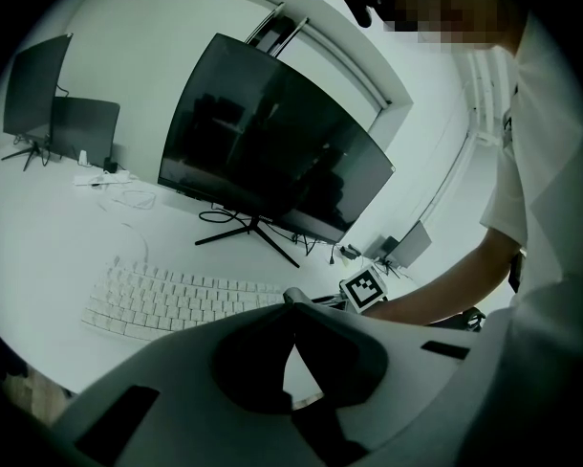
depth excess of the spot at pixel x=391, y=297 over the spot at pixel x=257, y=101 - 19 inches
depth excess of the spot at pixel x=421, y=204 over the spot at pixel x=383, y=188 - 12 inches
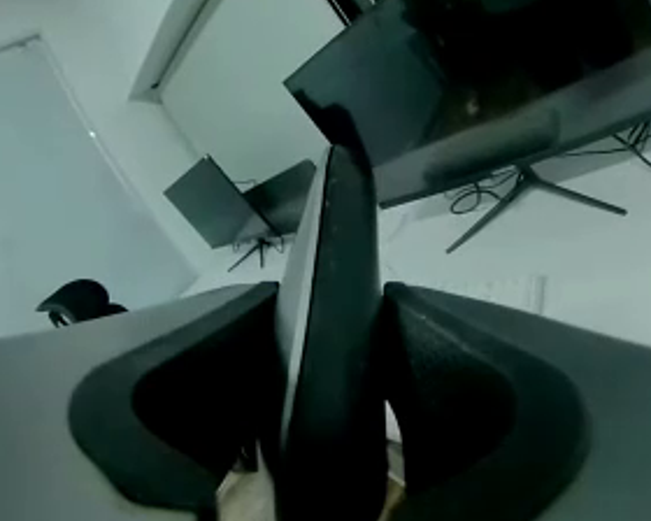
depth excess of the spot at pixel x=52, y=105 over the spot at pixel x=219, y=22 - 13 inches
